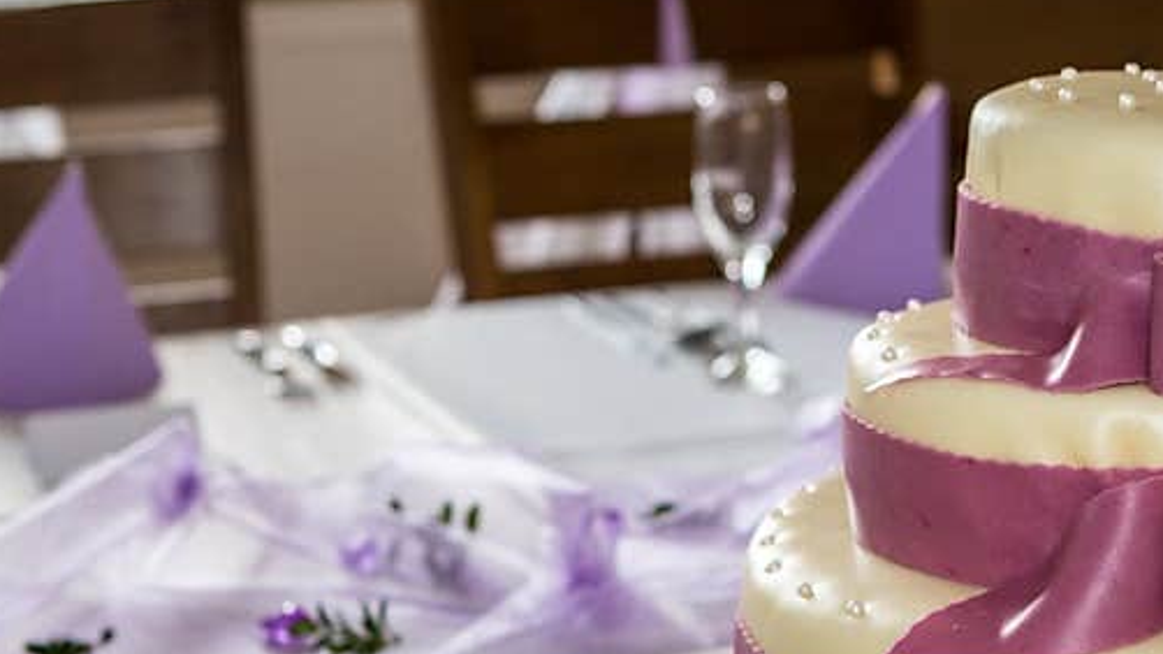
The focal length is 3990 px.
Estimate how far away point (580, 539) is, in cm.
176.6
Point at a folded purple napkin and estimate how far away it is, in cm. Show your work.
Location: (54, 321)
Edges: (12, 411), (82, 170)
Apparent span = √((82 - 12)² + (411 - 170)²) = 251 px
Real span ≈ 13.8 cm
Depth = focal length × real span / apparent span = 3990 × 13.8 / 251 = 219.4 cm
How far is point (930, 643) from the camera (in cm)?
136.0
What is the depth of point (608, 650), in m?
1.729
